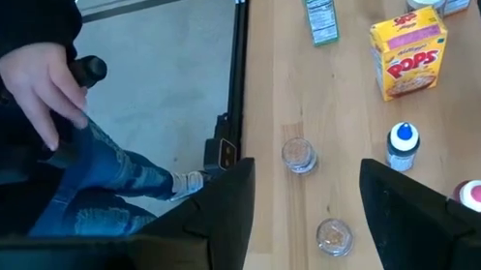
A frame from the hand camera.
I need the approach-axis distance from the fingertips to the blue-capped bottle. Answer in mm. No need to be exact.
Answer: The blue-capped bottle: 198 millimetres.
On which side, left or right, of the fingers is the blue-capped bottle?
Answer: Right!
